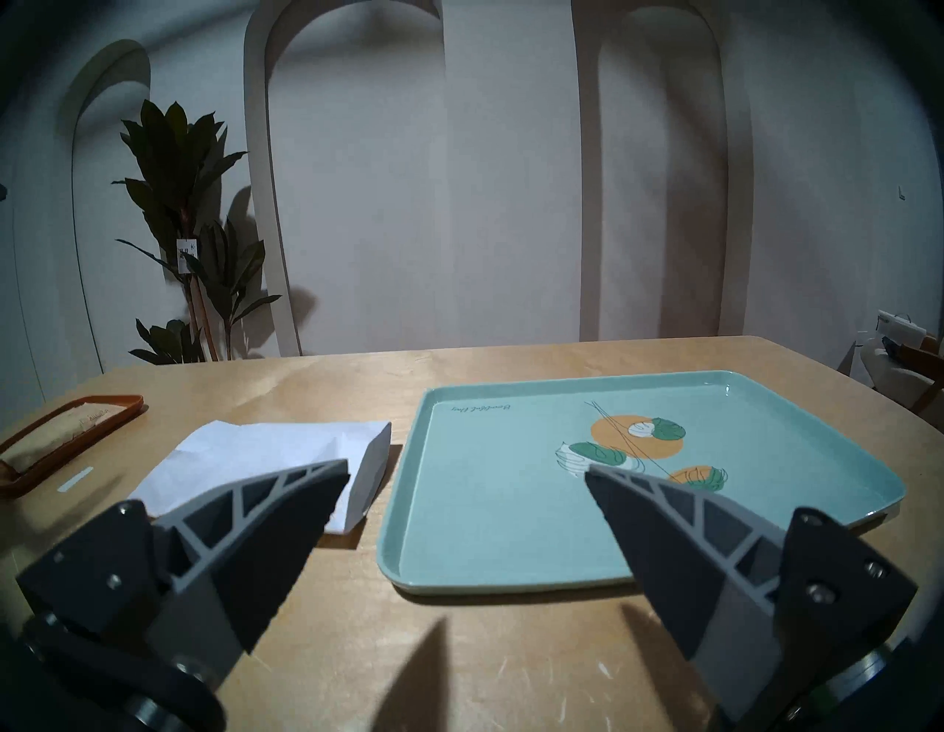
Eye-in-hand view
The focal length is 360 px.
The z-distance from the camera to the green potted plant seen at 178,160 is 102.5 centimetres.
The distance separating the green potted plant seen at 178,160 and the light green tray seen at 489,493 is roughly 149.6 centimetres.
